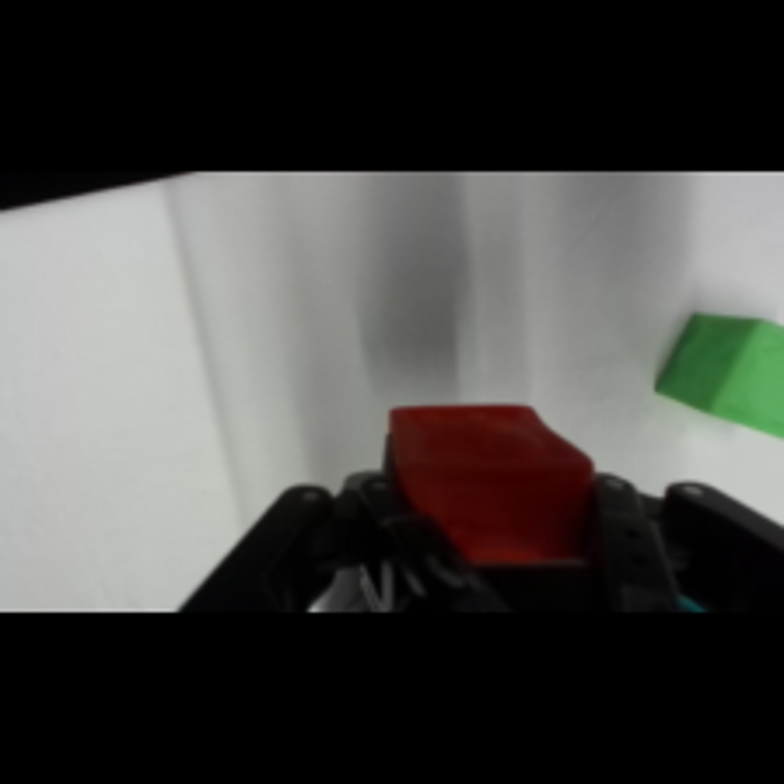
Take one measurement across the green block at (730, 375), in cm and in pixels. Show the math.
True size ≈ 5.2 cm
Opposite edges: (719, 413), (747, 320)
Apparent size = √((747 - 719)² + (413 - 320)²) = 97 px
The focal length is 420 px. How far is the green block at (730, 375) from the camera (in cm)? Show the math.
Distance = focal length · true size / apparent size = 420 · 5.2 / 97 = 22.5 cm
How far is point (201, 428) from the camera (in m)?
0.29
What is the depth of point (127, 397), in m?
0.29
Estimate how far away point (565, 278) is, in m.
0.26
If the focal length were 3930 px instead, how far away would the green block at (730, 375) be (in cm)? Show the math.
Distance = focal length · true size / apparent size = 3930 · 5.2 / 97 = 210.7 cm
